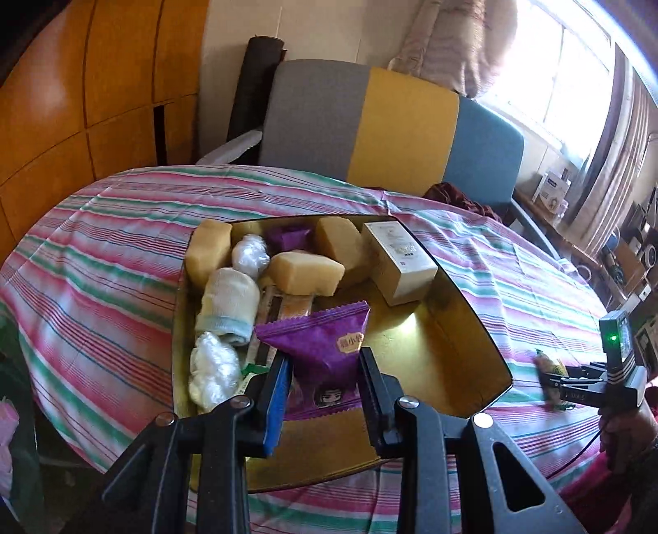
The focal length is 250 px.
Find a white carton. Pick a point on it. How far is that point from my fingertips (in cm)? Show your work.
Where the fingertips would meet: at (323, 351), depth: about 13.1 cm
White carton: at (398, 258), depth: about 25.7 cm
Ahead = object depth - fingertip depth = 25.7 - 13.1 = 12.6 cm
Right of the fingertips: about 7.9 cm
Down from the fingertips: about -6.3 cm
Straight-line distance = sqrt(ahead^2 + right^2 + down^2) = sqrt(12.6^2 + 7.9^2 + (-6.3)^2) = 16.2 cm
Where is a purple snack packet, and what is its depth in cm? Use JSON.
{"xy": [325, 349], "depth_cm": 10.4}
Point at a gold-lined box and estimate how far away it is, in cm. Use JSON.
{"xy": [464, 341], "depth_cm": 23.9}
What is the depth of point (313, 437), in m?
0.18
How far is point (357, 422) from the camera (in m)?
0.19
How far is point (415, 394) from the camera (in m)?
0.22
